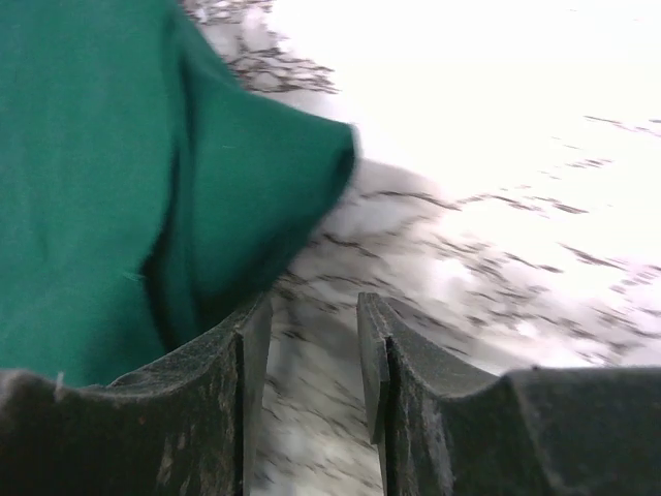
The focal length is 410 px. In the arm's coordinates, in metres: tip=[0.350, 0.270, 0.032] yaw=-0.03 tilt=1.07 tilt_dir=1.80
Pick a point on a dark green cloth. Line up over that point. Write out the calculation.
Dark green cloth: pixel (163, 190)
Going straight down, the gripper lands at: (330, 300)
Error right in the picture ≈ -0.017 m
Error up in the picture ≈ 0.030 m
Picture right, in the arm's axes = (cos(yaw), sin(yaw)) = (cos(-0.03), sin(-0.03)) = (1.000, -0.030)
Picture up, in the arm's axes = (-sin(yaw), cos(yaw)) = (0.030, 1.000)
Move = error right × picture right + error up × picture up = -0.017 × (1.000, -0.030) + 0.030 × (0.030, 1.000) = (-0.016, 0.031) m
New position = tip + move = (0.350, 0.270) + (-0.016, 0.031) = (0.334, 0.301) m
Length of the move = √((-0.016)² + 0.031²) = 0.035 m
Lined up to begin with (within 0.02 m)? 0.035 ≥ 0.02, so no
